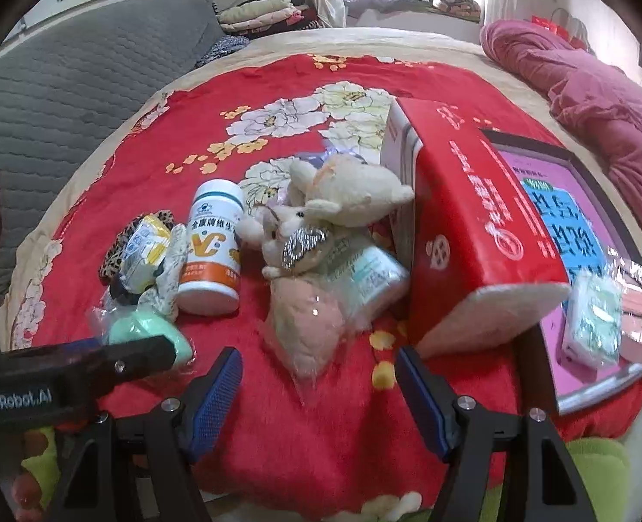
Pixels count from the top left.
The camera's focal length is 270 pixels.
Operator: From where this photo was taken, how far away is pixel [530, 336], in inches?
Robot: 4.9 inches
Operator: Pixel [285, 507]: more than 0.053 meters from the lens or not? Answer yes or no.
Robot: yes
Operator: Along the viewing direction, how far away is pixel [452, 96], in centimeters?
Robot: 38.1 centimeters
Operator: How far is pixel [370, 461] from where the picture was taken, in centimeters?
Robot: 11.7 centimeters
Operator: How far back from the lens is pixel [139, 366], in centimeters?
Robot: 9.2 centimeters
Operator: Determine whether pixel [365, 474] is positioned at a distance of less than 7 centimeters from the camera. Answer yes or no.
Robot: no
